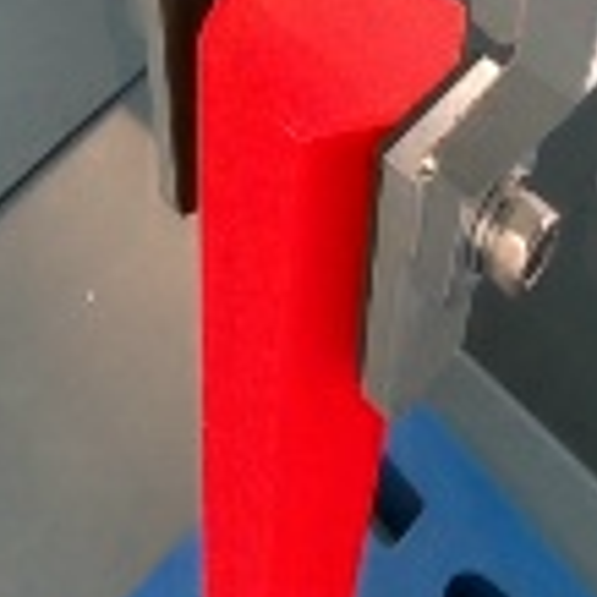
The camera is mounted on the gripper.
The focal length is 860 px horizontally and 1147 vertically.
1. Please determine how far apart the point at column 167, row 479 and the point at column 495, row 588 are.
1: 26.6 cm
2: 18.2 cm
2
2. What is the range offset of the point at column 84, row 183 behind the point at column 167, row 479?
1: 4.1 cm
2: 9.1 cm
2
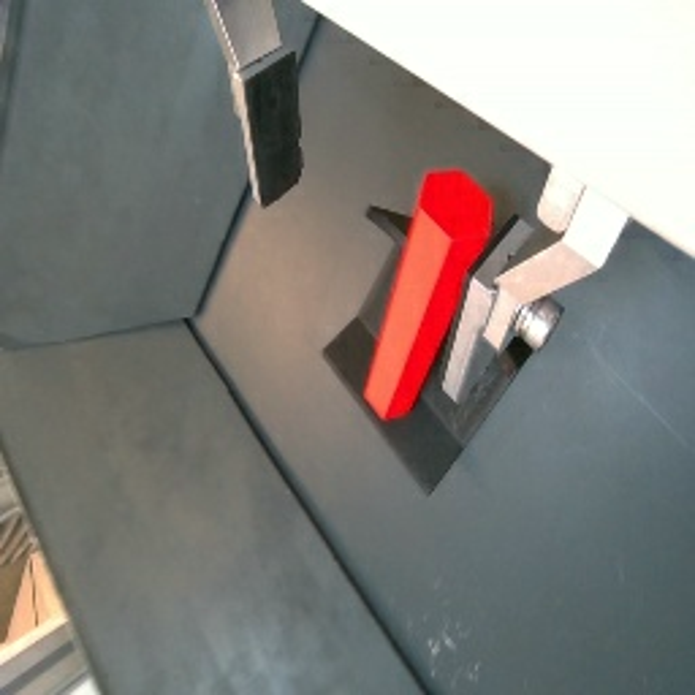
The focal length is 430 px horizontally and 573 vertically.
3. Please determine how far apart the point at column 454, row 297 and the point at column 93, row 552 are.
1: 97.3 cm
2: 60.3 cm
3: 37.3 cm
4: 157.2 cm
3
